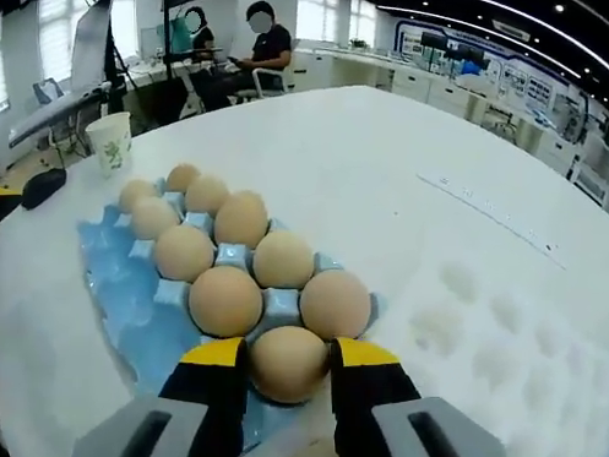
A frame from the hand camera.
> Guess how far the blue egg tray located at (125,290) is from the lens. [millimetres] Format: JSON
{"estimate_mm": 147}
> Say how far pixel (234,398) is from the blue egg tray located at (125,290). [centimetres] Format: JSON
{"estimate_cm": 13}
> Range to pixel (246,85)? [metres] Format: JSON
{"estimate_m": 1.73}
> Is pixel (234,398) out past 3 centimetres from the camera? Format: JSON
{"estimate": true}
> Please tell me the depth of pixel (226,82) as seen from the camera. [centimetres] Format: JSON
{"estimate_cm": 167}
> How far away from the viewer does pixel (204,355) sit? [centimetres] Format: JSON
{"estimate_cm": 8}
